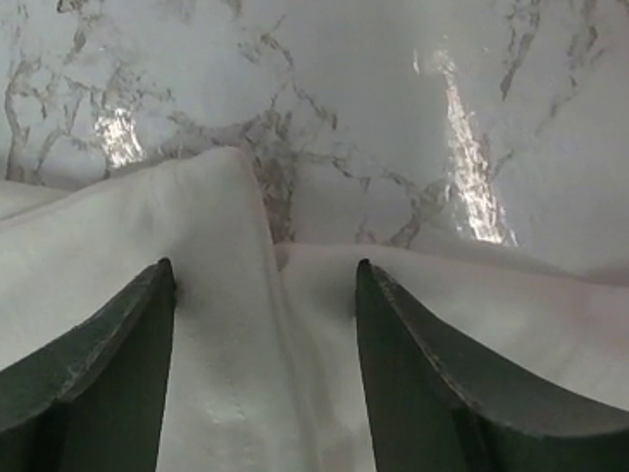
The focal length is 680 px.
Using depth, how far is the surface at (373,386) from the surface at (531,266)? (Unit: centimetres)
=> 5.5
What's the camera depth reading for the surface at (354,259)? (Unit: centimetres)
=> 16.1
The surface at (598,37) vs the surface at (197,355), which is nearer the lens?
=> surface at (598,37)
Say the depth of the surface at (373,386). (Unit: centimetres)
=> 12.9
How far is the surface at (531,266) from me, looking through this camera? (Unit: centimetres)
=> 16.0
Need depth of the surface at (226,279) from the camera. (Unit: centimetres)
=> 16.0
